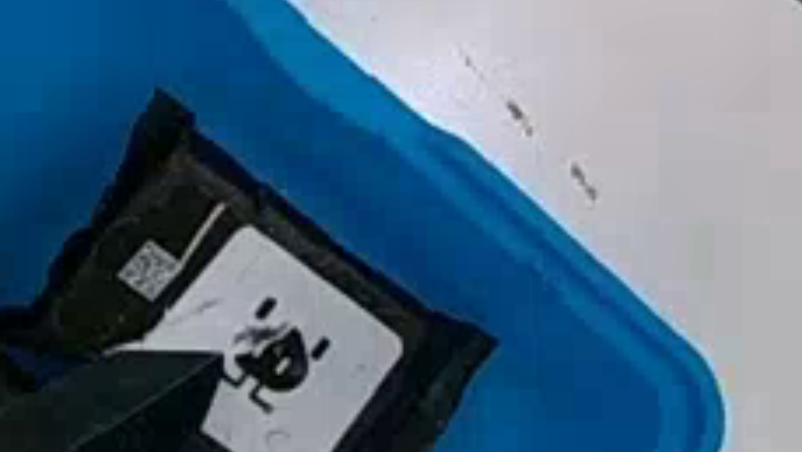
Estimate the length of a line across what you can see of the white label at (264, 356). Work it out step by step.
Real size ≈ 6.5 cm
Edge pixels: (182, 295), (353, 423)
Size in pixels = √((353 - 182)² + (423 - 295)²) = 214 px
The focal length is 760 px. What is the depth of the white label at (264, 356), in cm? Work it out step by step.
Depth = focal length × real size / size in pixels = 760 × 6.5 / 214 = 23.1 cm
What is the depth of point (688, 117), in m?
0.327
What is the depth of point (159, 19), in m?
0.249
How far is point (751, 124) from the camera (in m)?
0.335
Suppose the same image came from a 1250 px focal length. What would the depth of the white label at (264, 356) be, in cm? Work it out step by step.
Depth = focal length × real size / size in pixels = 1250 × 6.5 / 214 = 38.0 cm
